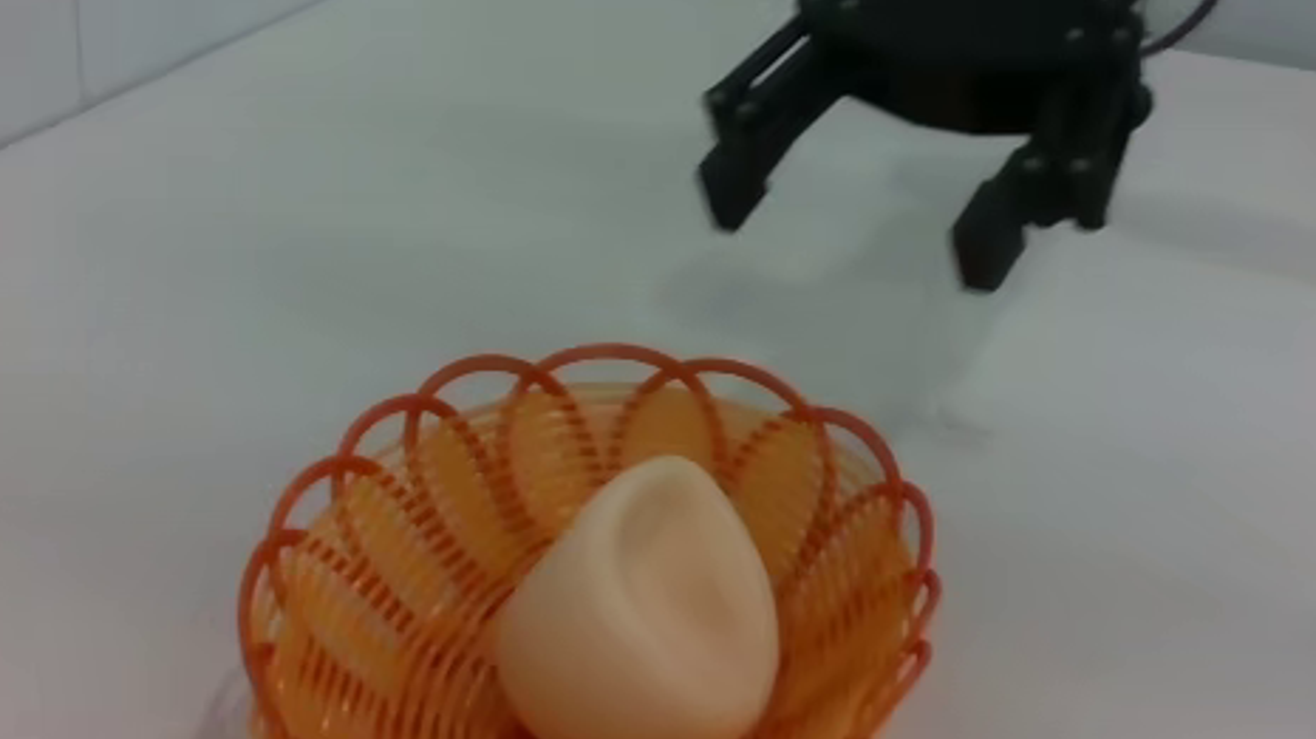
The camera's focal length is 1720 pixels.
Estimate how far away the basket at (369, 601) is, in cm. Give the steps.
Actual span ≈ 12.9 cm
Edges: (239, 618), (929, 618)
Span in pixels = 929 - 239 = 690 px
Distance from the camera = focal length × actual span / span in pixels = 1720 × 12.9 / 690 = 32.2 cm
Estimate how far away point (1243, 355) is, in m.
0.54
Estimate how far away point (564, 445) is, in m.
0.41
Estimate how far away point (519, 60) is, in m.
0.77
